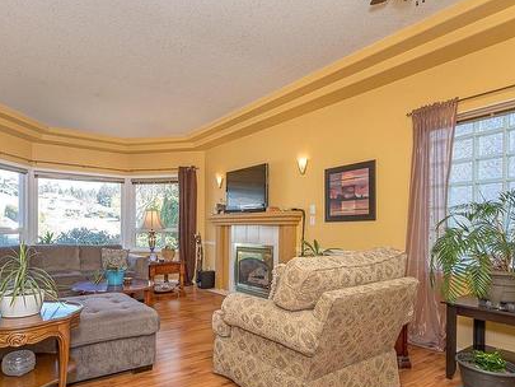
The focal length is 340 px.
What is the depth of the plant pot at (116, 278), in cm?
396.0
